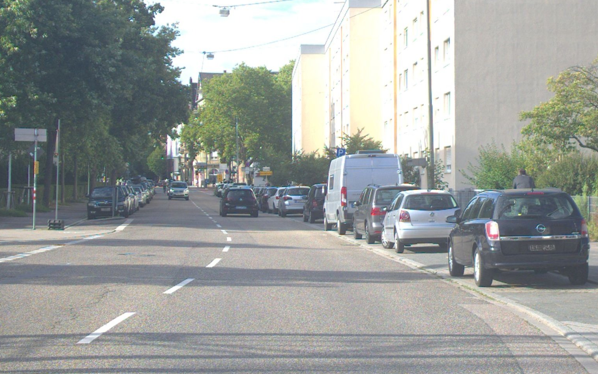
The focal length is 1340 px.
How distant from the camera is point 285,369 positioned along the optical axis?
10.8 meters

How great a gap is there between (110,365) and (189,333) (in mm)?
2544

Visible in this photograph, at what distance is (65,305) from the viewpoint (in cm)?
1664

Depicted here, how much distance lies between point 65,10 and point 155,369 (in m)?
37.6

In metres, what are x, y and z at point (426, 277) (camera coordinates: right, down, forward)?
(2.19, 1.54, 22.93)

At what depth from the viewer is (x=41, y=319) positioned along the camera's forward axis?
1481 cm

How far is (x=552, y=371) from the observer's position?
10748 millimetres

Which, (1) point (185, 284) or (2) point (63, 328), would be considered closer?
(2) point (63, 328)

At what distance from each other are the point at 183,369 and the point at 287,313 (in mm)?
5333

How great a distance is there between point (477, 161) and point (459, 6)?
29.7 ft

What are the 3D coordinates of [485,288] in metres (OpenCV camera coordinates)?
(2.87, 1.55, 20.57)

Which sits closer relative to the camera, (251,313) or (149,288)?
(251,313)

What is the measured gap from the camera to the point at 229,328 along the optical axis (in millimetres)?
13968

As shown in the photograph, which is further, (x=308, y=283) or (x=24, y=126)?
(x=24, y=126)

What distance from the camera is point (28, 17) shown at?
45.7 meters

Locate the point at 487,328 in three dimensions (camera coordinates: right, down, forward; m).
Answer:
(2.06, 1.52, 14.56)

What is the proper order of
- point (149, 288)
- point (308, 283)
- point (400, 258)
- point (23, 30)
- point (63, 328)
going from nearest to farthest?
point (63, 328) → point (149, 288) → point (308, 283) → point (400, 258) → point (23, 30)

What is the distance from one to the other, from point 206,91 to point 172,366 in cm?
6333

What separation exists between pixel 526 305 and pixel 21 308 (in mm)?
6411

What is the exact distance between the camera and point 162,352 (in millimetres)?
11925

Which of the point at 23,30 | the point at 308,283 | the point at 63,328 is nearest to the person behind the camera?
the point at 63,328

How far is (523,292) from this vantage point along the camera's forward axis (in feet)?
64.1

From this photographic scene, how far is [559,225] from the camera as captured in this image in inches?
778
